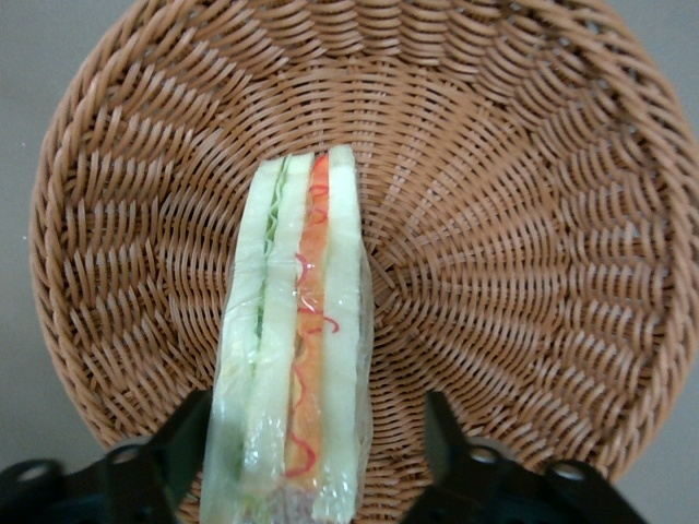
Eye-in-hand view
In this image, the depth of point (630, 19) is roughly 20.5 centimeters.
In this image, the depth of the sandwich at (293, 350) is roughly 14.5 centimeters.
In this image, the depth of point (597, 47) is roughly 15.3 centimeters.
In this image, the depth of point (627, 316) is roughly 19.0 centimeters.
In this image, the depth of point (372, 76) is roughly 20.5 centimeters.
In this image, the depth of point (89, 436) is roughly 27.6 centimeters.
